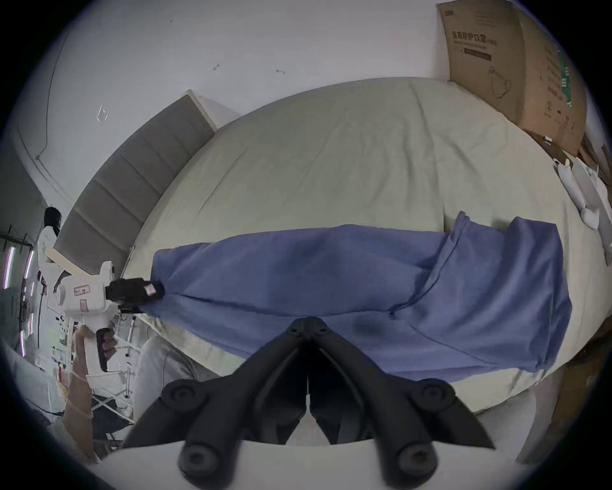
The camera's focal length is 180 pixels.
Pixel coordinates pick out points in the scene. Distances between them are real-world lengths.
- distance from point (443, 232) to point (162, 222): 70.5 cm
- camera-to-point (456, 271) distance: 13.4 cm
- point (282, 218) distance to camera: 27.3 cm
- sensor-to-point (162, 222) distance: 47.7 cm
- point (379, 104) camera distance: 39.8 cm
- larger camera distance point (375, 129) or point (394, 322): point (375, 129)
- point (443, 232) distance from viewpoint: 16.2 cm
